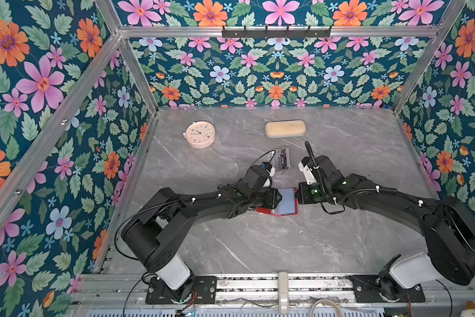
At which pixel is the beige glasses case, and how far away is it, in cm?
(280, 128), 110.6 cm
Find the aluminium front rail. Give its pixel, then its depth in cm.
(304, 287), 77.2 cm
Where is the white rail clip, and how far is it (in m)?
(283, 292), 0.717 m
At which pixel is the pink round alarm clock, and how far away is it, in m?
(199, 134), 1.106 m
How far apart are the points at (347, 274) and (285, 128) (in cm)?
57.6
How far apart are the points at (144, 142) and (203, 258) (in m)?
0.610
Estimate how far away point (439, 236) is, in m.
0.437
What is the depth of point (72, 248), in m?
0.771
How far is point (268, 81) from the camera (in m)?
1.158
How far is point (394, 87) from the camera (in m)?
1.176
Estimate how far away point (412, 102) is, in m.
1.159
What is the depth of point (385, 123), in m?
1.170
